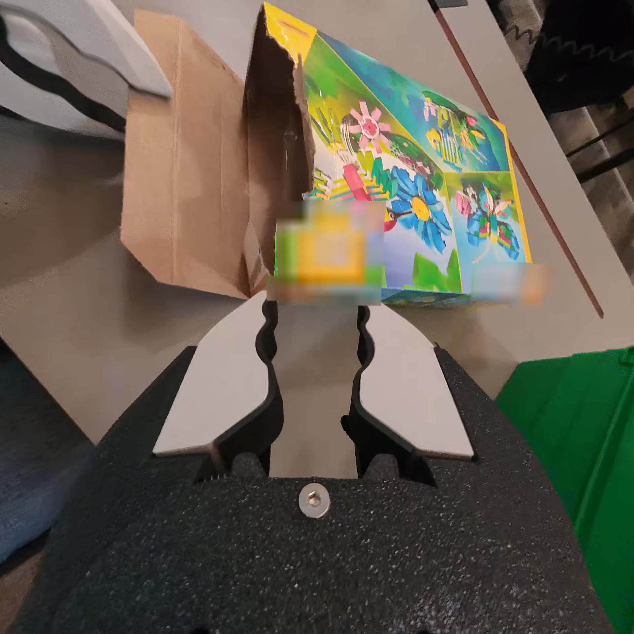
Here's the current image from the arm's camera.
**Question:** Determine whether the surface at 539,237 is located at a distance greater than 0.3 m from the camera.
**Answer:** yes

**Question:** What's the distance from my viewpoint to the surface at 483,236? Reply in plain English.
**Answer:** Depth: 0.229 m.

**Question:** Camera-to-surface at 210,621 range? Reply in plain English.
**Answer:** It's about 0.037 m away.

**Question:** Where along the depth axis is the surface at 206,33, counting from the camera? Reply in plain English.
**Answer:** 0.221 m from the camera.

